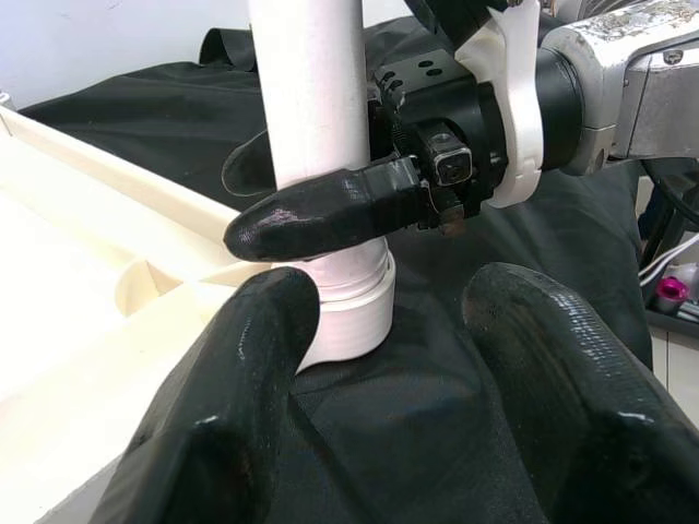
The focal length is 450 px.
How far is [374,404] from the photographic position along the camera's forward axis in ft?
0.654

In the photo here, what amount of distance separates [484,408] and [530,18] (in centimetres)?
15.1

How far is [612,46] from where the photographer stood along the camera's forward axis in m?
0.150

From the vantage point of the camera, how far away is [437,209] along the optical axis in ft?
0.490

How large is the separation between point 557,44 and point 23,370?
0.892 ft

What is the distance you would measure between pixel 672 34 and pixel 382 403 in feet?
0.581

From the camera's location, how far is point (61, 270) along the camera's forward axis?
266mm

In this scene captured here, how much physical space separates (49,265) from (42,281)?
1.3cm

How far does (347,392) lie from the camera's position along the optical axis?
0.205 m

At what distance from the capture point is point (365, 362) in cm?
21.9

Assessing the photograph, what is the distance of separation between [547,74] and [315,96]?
83mm

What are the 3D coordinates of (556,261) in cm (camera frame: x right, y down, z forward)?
(12.8, 0.0, 27.4)

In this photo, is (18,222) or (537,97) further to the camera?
(18,222)

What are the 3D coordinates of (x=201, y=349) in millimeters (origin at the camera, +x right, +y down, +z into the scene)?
(-23, 13, 68)

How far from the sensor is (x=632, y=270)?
266mm

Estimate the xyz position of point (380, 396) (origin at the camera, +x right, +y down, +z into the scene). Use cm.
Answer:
(1.4, 6.2, 20.2)

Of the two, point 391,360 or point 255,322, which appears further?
point 391,360

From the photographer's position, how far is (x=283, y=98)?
149 millimetres

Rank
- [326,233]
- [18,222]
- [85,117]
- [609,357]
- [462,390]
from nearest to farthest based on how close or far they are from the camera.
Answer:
[609,357]
[326,233]
[462,390]
[18,222]
[85,117]

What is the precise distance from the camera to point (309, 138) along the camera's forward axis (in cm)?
15.4

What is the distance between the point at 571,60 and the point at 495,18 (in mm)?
45

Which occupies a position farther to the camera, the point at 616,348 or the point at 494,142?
the point at 494,142

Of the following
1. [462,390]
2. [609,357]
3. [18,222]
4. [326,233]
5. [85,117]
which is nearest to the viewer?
[609,357]
